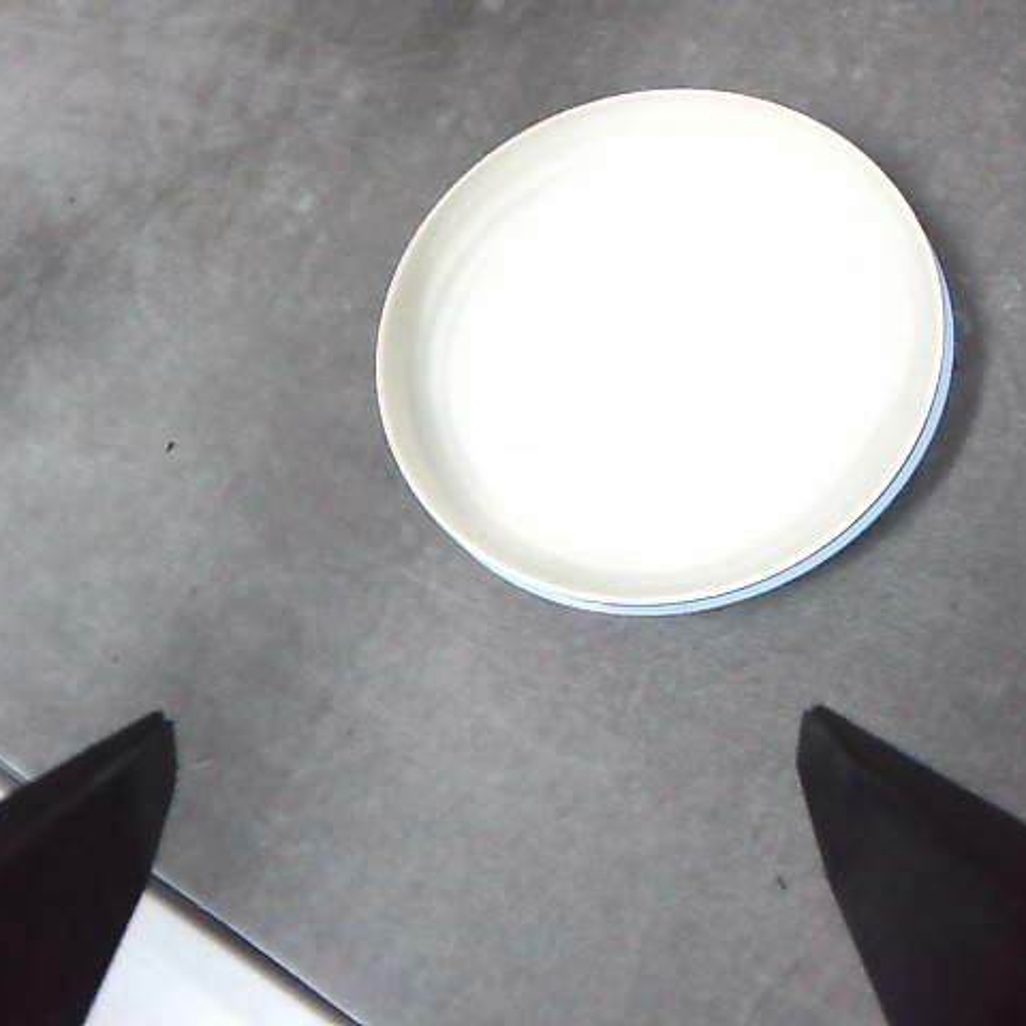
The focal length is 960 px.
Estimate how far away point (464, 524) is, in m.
0.362
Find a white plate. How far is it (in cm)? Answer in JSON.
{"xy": [663, 345], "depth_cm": 37.7}
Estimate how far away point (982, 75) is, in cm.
37.6
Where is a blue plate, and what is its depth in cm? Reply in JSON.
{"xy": [935, 417], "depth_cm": 31.7}
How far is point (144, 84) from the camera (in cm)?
53.7
